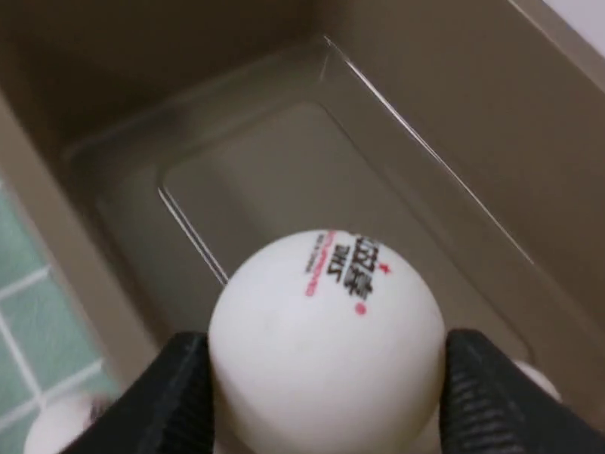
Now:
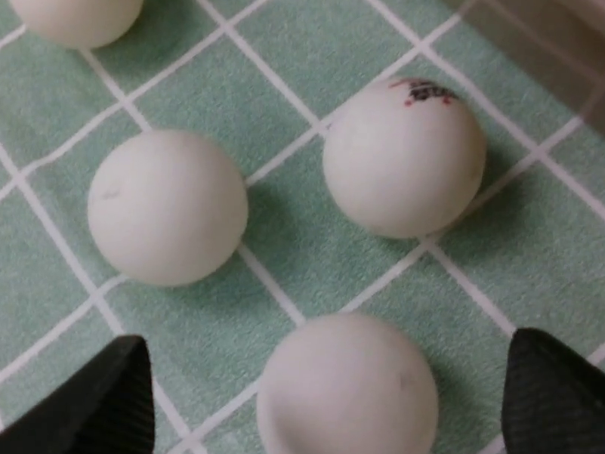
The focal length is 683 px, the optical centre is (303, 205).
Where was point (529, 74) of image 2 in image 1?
hidden
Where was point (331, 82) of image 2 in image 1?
[58, 361]
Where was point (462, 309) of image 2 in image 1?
out of view
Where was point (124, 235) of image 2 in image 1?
out of view
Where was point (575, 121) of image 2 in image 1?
hidden
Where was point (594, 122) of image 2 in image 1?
hidden
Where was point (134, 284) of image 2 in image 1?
out of view
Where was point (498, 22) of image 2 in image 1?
hidden
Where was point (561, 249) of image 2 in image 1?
out of view
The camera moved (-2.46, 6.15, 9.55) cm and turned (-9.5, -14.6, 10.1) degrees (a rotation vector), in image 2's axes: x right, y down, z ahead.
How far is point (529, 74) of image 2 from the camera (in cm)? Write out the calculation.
Same point in image 1: hidden, so can't triangulate
Estimated depth ~ 19.6 cm
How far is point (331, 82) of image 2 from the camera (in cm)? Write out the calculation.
Same point in image 1: (58, 361)
Lens distortion: small
Without the rotation = (58, 361) rotated by (9.5, 14.6, -10.1) degrees = (264, 263)
Shift in y = 263 - 82 = 181 px
Pixels from centre = 263 - 205 = 58 px
Depth = (focal length * move down - pixels from centre * move ahead) / shift = (683 * 6.15 - 58 * 9.55) / 181 = (4200.45 - 553.9) / 181 = 3646.55 / 181 = 20.1 cm
